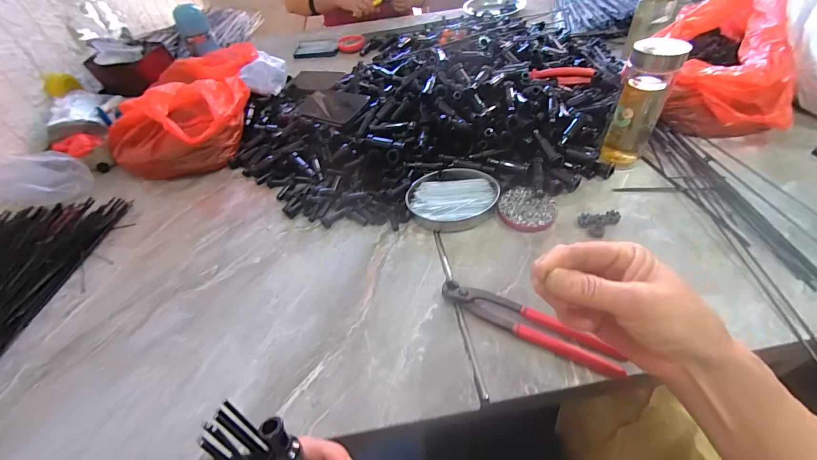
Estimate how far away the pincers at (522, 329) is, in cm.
39.4
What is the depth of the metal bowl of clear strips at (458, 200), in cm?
53.8
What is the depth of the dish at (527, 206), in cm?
51.7
